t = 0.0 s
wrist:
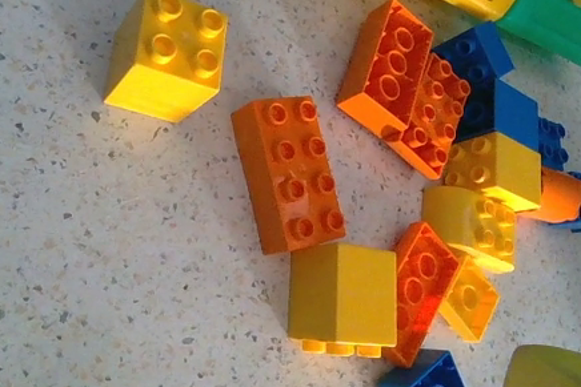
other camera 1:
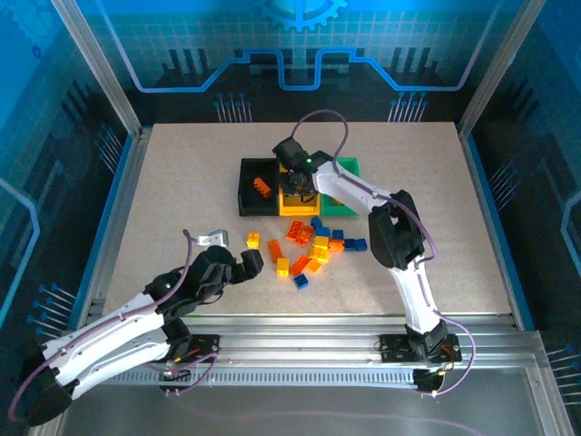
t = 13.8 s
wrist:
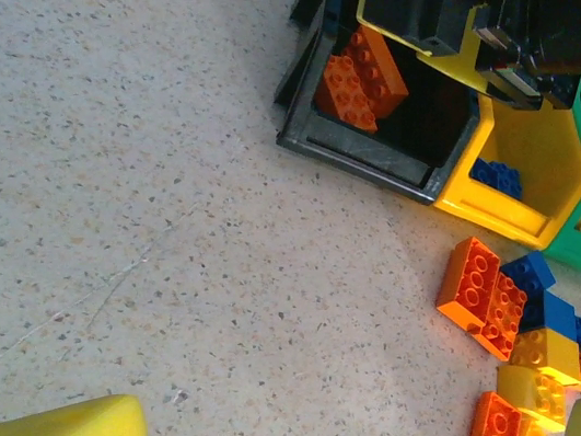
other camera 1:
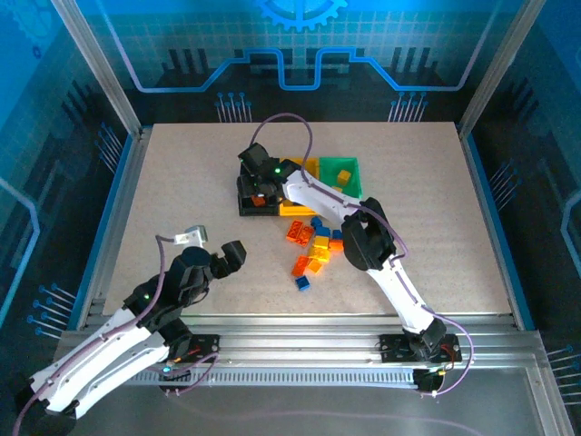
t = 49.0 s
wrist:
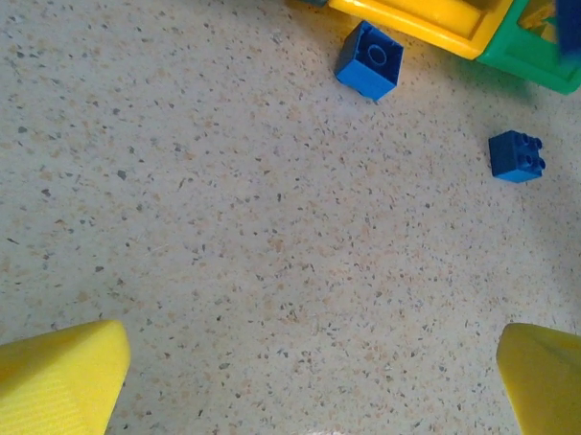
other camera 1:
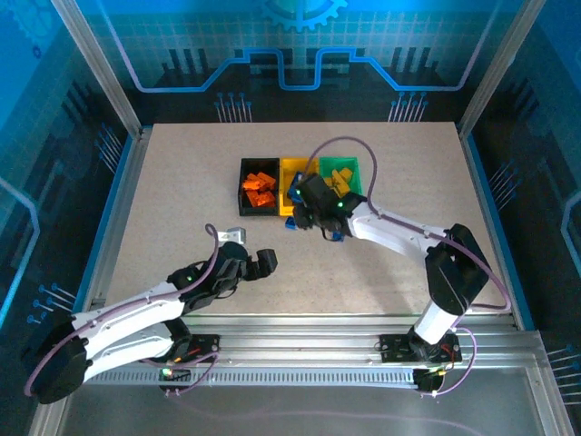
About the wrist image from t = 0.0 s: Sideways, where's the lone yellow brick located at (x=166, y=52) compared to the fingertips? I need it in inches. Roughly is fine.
1 inch to the left
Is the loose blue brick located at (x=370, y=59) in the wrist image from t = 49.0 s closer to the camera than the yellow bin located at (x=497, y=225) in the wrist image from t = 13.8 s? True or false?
true
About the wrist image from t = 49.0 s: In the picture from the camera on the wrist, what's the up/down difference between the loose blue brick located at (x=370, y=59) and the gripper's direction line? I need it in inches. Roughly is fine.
2 inches up
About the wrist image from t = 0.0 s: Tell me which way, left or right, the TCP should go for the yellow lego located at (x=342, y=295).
right
